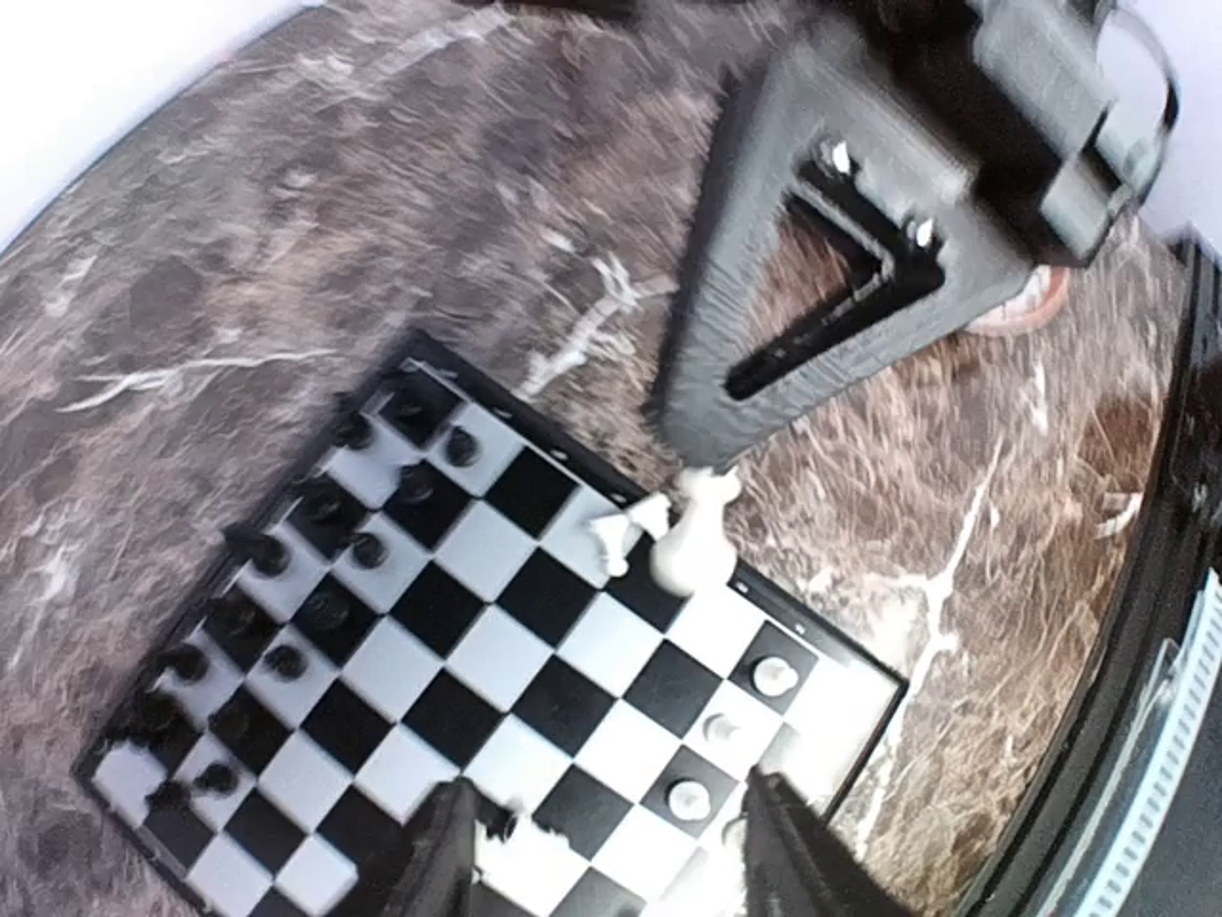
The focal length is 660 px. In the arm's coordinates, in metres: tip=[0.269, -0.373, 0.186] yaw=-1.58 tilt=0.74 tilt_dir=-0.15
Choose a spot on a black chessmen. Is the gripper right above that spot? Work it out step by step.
Black chessmen: pixel (249, 543)
Spot straight below the gripper: (556, 725)
Gap right in the picture: about -0.134 m
Gap up in the picture: about 0.071 m
Picture right, in the arm's axes = (cos(yaw), sin(yaw)) = (cos(-1.58), sin(-1.58)) = (-0.009, -1.000)
Picture up, in the arm's axes = (-sin(yaw), cos(yaw)) = (1.000, -0.009)
Move = gap right * picture right + gap up * picture up = -0.134 * (-0.009, -1.000) + 0.071 * (1.000, -0.009) = (0.072, 0.133) m
New position = tip + move = (0.269, -0.373) + (0.072, 0.133) = (0.341, -0.240) m
Distance to move = sqrt(0.072^2 + 0.133^2) = 0.151 m
Lined up (within 0.02 m)? 0.151 >= 0.02, so no
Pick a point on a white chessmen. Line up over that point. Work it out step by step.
White chessmen: pixel (774, 677)
Spot straight below the gripper: (556, 725)
Gap right in the picture: about 0.090 m
Gap up in the picture: about 0.016 m
Picture right, in the arm's axes = (cos(yaw), sin(yaw)) = (cos(-1.58), sin(-1.58)) = (-0.009, -1.000)
Picture up, in the arm's axes = (-sin(yaw), cos(yaw)) = (1.000, -0.009)
Move = gap right * picture right + gap up * picture up = 0.090 * (-0.009, -1.000) + 0.016 * (1.000, -0.009) = (0.015, -0.090) m
New position = tip + move = (0.269, -0.373) + (0.015, -0.090) = (0.284, -0.463) m
Distance to move = sqrt(0.015^2 + (-0.090)^2) = 0.091 m
Already lined up (within 0.02 m)? 0.091 >= 0.02, so no
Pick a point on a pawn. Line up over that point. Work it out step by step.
Pawn: pixel (184, 660)
Spot straight below the gripper: (556, 725)
Gap right in the picture: about -0.161 m
Gap up in the picture: about 0.018 m
Picture right, in the arm's axes = (cos(yaw), sin(yaw)) = (cos(-1.58), sin(-1.58)) = (-0.009, -1.000)
Picture up, in the arm's axes = (-sin(yaw), cos(yaw)) = (1.000, -0.009)
Move = gap right * picture right + gap up * picture up = -0.161 * (-0.009, -1.000) + 0.018 * (1.000, -0.009) = (0.019, 0.161) m
New position = tip + move = (0.269, -0.373) + (0.019, 0.161) = (0.288, -0.212) m
Distance to move = sqrt(0.019^2 + 0.161^2) = 0.162 m
Already lined up (within 0.02 m)? 0.162 >= 0.02, so no
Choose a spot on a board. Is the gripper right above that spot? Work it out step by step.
Board: pixel (413, 621)
Spot straight below the gripper: (556, 725)
Gap right in the picture: about -0.058 m
Gap up in the picture: about 0.041 m
Picture right, in the arm's axes = (cos(yaw), sin(yaw)) = (cos(-1.58), sin(-1.58)) = (-0.009, -1.000)
Picture up, in the arm's axes = (-sin(yaw), cos(yaw)) = (1.000, -0.009)
Move = gap right * picture right + gap up * picture up = -0.058 * (-0.009, -1.000) + 0.041 * (1.000, -0.009) = (0.042, 0.058) m
New position = tip + move = (0.269, -0.373) + (0.042, 0.058) = (0.311, -0.315) m
Distance to move = sqrt(0.042^2 + 0.058^2) = 0.072 m
Lined up (within 0.02 m)? 0.072 >= 0.02, so no
